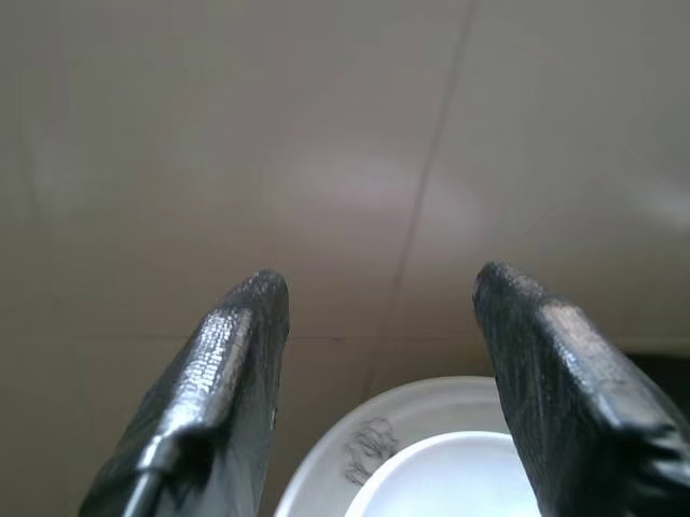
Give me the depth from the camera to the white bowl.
0.196 meters
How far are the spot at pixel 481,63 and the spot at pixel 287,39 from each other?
0.089 meters
